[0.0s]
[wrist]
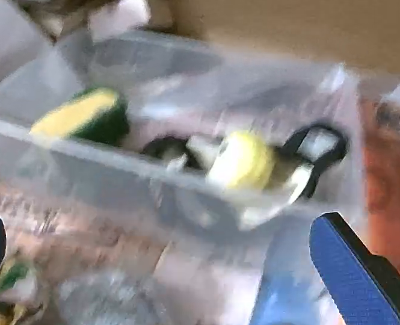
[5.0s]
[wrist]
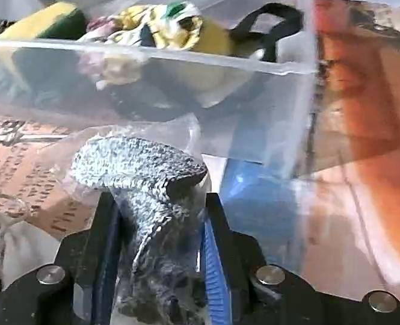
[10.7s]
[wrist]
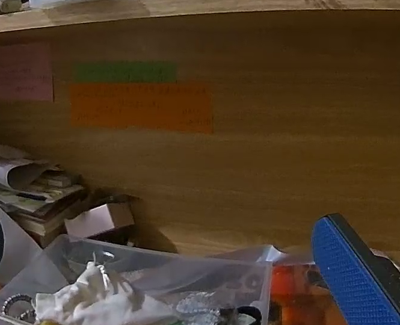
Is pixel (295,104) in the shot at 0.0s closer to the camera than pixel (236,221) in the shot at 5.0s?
No.
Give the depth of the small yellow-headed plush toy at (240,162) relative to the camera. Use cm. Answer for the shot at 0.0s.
23.5
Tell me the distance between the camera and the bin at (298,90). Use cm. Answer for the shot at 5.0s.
17.0
